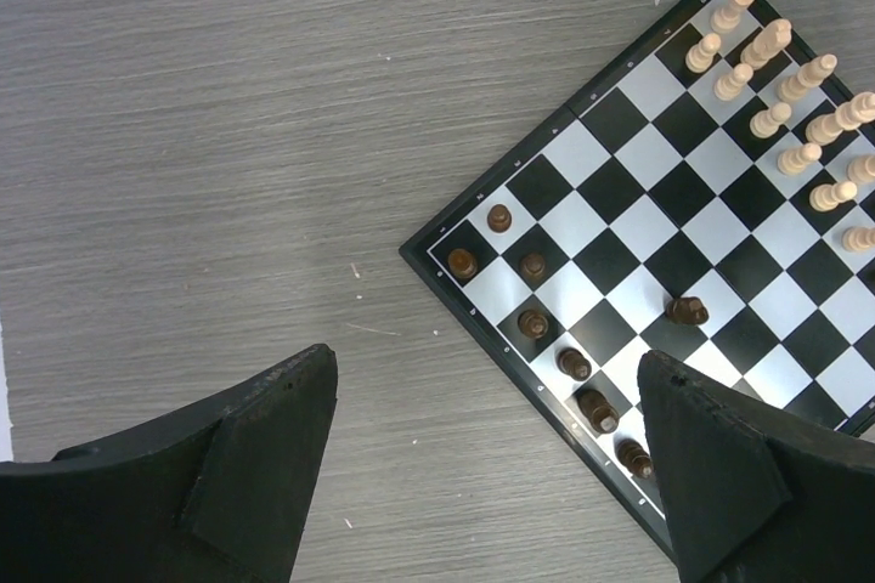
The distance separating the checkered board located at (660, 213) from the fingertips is 221 millimetres.
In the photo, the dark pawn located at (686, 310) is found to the right of the gripper.
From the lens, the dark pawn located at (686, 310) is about 298 millimetres away.
